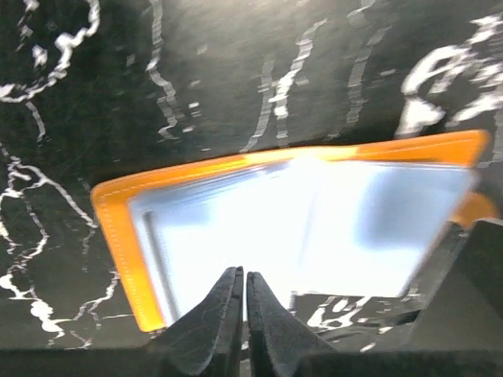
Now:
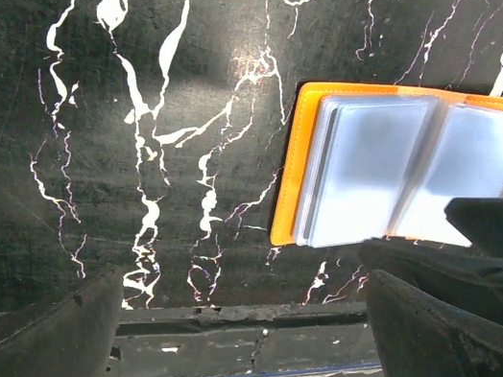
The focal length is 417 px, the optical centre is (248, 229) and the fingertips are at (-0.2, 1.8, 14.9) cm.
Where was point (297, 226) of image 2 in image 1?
[162, 316]
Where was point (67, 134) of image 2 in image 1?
out of view
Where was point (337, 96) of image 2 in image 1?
[148, 192]
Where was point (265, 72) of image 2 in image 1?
[29, 184]
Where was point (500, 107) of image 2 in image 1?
[400, 156]
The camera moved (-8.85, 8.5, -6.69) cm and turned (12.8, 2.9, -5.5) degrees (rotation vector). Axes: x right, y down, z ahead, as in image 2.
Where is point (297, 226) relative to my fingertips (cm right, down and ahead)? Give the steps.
In image 1: (162, 316)
Lens distortion: small
Corrected for the turn = (162, 316) rotated by (-12.8, -2.9, 5.5) degrees = (119, 411)
Parallax in y = 411 - 226 = 185 px
Pixels from centre = 411 - 229 = 182 px
Depth = (focal length * move down - pixels from centre * move ahead) / parallax = (417 * 8.5 - 182 * (-6.69)) / 185 = (3544.5 - (-1217.58)) / 185 = 4762.08 / 185 = 25.7 cm
Right of the camera = (x - centre x) * depth / focal length = (297 - 248) * 25.7 / 417 = 3.0 cm
Down from the camera = (y - centre y) * depth / focal length = (226 - 229) * 25.7 / 417 = -0.2 cm
Offset = (right, down, depth) - fingertips = (3.0, -0.2, 25.7) - (-0.2, 1.8, 14.9) = (3.2, -2.0, 10.8) cm
Between the fingers? no
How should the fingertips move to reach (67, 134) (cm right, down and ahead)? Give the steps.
In image 1: out of view, so can't triangulate
Estimated depth: about 19.6 cm
Right of the camera = (x - centre x) * depth / focal length = (67 - 248) * 19.6 / 417 = -8.5 cm
Down from the camera = (y - centre y) * depth / focal length = (134 - 229) * 19.6 / 417 = -4.5 cm
Offset = (right, down, depth) - fingertips = (-8.5, -4.5, 19.6) - (-0.2, 1.8, 14.9) = (-8.3, -6.3, 4.7) cm
Between the fingers? no
